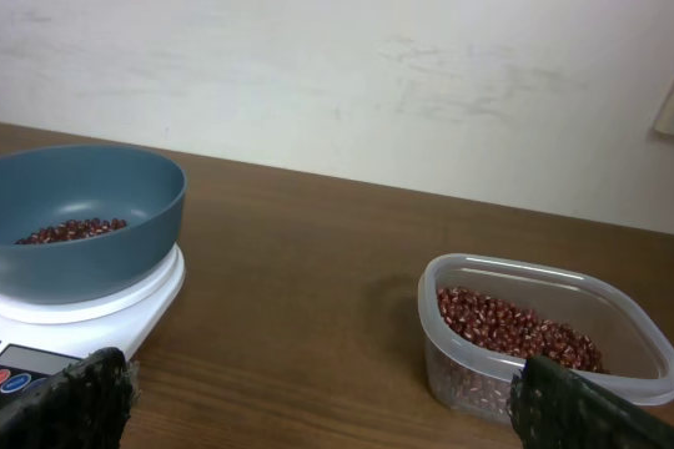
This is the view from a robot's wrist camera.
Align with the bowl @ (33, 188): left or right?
My answer: left.
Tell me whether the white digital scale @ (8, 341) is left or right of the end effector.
Left!
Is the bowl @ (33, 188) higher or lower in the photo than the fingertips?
In the photo, the bowl @ (33, 188) appears higher than the fingertips.
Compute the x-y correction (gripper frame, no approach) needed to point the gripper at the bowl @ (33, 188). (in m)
Shift 0.257 m left and 0.046 m down.
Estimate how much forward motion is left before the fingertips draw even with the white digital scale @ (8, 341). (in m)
About 0.141 m, forward only.
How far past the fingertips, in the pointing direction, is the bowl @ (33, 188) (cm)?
Around 25.6 cm to go.
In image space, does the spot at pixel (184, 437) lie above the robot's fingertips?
No.
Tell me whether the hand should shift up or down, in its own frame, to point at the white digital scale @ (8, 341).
Go down.
